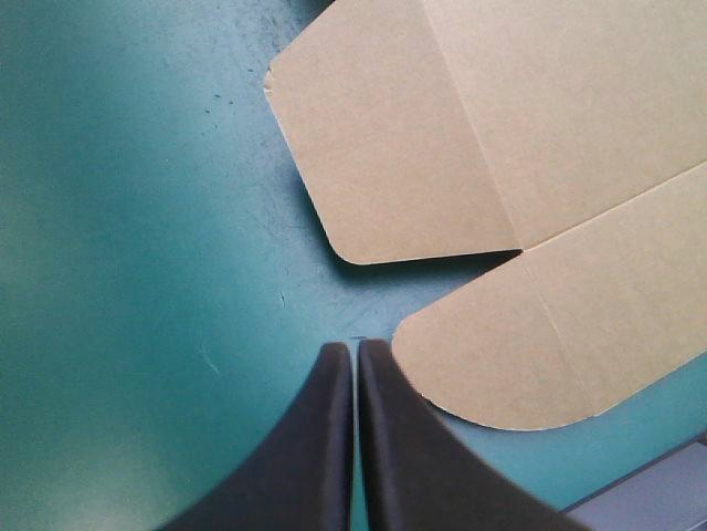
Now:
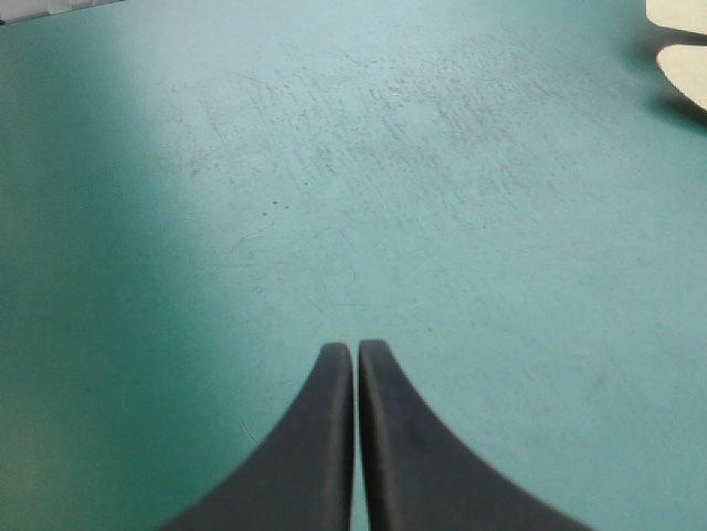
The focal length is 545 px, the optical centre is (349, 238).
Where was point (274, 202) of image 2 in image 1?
[216, 96]
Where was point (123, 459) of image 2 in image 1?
[94, 386]
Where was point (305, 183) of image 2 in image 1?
[249, 69]
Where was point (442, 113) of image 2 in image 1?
out of view
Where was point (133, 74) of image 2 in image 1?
out of view
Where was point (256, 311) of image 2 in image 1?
[206, 234]
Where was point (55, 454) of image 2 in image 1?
[29, 382]
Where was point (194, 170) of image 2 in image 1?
[121, 47]
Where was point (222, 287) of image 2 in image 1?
[168, 204]
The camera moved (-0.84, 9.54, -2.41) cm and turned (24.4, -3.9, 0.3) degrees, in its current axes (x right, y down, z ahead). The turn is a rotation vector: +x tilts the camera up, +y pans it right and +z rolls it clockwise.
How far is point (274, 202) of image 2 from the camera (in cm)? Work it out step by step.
Same point in image 1: (216, 96)
Lens distortion: small
Corrected for the turn = (216, 96) rotated by (-24.4, 3.9, -0.3) degrees = (257, 333)
Parallax in y = 333 − 202 = 131 px
Pixels from centre = 333 − 238 = 95 px
Depth = (focal length × move down − pixels from centre × move ahead) / parallax = (545 × 9.54 − 95 × (-2.41)) / 131 = (5199.3 − (-228.95)) / 131 = 5428.25 / 131 = 41.4 cm
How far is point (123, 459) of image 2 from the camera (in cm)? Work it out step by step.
Same point in image 1: (94, 386)
Lens distortion: small
Corrected for the turn = (94, 386) rotated by (-24.4, 3.9, -0.3) degrees = (84, 679)
Parallax in y = 679 − 459 = 220 px
Pixels from centre = 679 − 238 = 441 px
Depth = (focal length × move down − pixels from centre × move ahead) / parallax = (545 × 9.54 − 441 × (-2.41)) / 220 = (5199.3 − (-1062.81)) / 220 = 6262.11 / 220 = 28.5 cm
